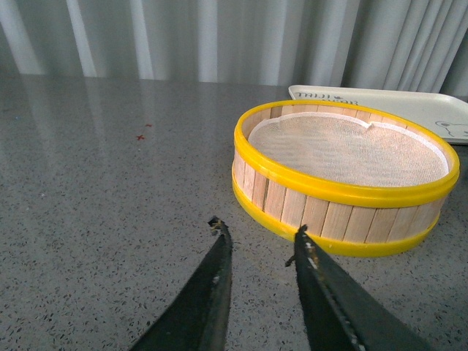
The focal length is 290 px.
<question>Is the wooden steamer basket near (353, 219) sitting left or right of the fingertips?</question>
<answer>The wooden steamer basket near (353, 219)? right.</answer>
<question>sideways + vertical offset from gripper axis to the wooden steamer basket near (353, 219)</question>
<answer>The gripper should go 8.2 centimetres to the right and 6.7 centimetres down.</answer>
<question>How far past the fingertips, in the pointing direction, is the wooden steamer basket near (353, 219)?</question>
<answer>9.8 centimetres.</answer>
